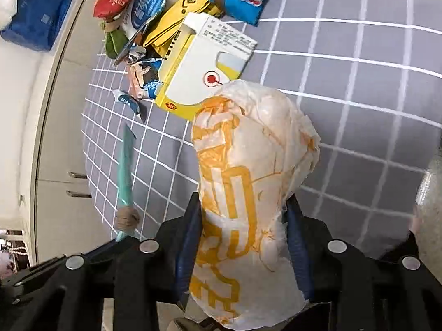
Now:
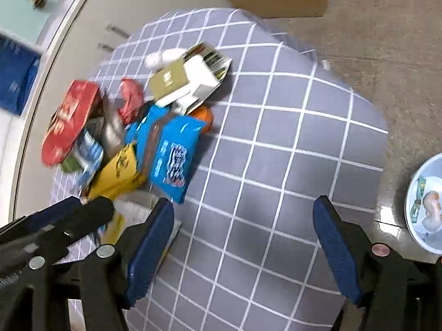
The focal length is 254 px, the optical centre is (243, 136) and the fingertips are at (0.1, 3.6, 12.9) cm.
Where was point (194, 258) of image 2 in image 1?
[271, 71]
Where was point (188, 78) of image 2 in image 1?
out of view
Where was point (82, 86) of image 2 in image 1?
out of view
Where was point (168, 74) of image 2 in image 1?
out of view
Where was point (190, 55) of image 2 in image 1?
out of view
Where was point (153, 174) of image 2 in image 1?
out of view
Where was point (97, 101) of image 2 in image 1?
out of view
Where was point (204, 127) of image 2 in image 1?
out of view
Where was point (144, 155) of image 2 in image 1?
out of view
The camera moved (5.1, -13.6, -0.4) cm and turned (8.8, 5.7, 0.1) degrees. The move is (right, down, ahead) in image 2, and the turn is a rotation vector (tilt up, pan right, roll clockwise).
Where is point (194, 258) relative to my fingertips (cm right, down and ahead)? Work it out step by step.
Same point in image 1: (271, 71)
Lens distortion: too large to triangulate
Depth: about 22.0 cm
Right of the camera: about -4.8 cm
Down from the camera: about 11.7 cm
From the fingertips = (right, down, depth) - fingertips = (-4.8, 11.7, 22.0) - (0.1, 3.6, 12.9) = (-4.9, 8.1, 9.1) cm
Between the fingers? no
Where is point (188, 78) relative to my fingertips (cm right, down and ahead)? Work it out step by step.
Same point in image 1: out of view, so can't triangulate
Depth: about 22.9 cm
Right of the camera: about -5.2 cm
Down from the camera: about -5.4 cm
From the fingertips = (right, down, depth) - fingertips = (-5.2, -5.4, 22.9) - (0.1, 3.6, 12.9) = (-5.3, -9.0, 10.0) cm
Between the fingers? no
